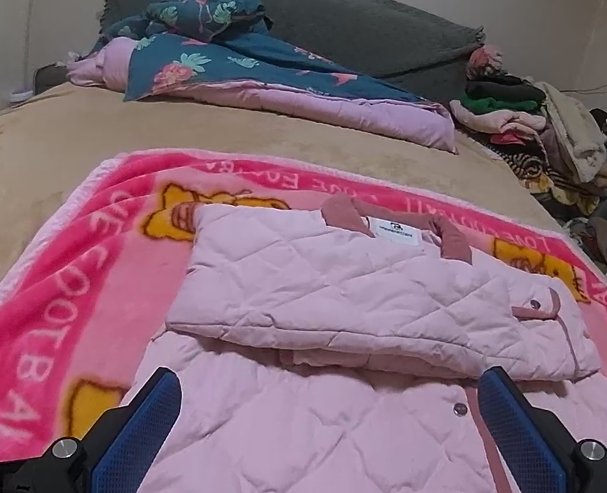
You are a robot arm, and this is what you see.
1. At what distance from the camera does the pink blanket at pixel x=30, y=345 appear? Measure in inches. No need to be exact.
I'd say 10 inches.
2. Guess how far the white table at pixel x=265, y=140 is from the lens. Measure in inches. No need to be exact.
There isn't a white table in this view.
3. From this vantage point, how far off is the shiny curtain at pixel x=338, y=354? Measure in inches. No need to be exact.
I can't see the shiny curtain here.
